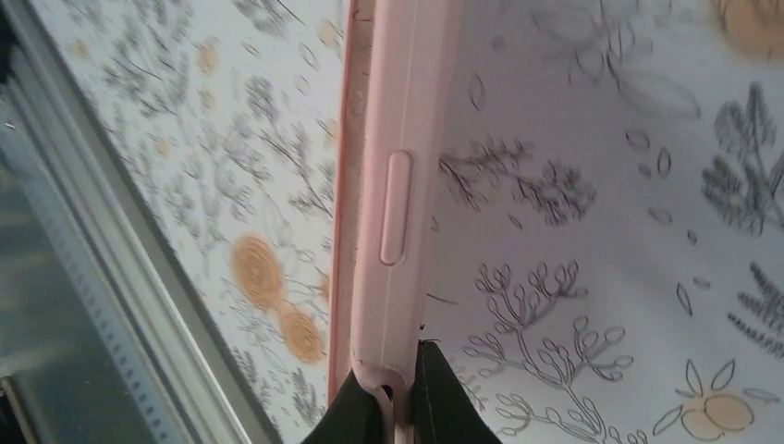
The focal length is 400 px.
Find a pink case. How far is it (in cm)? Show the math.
Position in the image: (388, 185)
Endpoints: (361, 214), (429, 221)
Apparent size = sqrt((429 - 361)**2 + (221 - 214)**2) = 68 px
Actual size ~ 1.1 cm
Depth = focal length * actual size / apparent size = 400 * 1.1 / 68 = 6.5 cm
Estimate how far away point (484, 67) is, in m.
0.121
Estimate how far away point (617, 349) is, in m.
0.118
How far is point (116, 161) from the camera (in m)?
0.261
